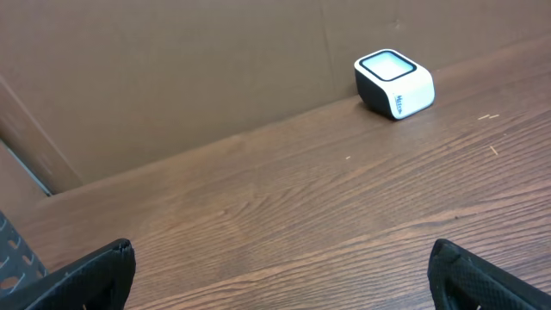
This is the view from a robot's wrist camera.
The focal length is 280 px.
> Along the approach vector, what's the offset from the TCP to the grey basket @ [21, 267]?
4.5 inches.
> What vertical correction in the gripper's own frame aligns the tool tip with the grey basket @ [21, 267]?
5.3 inches down.
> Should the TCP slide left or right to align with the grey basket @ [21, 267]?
Left.
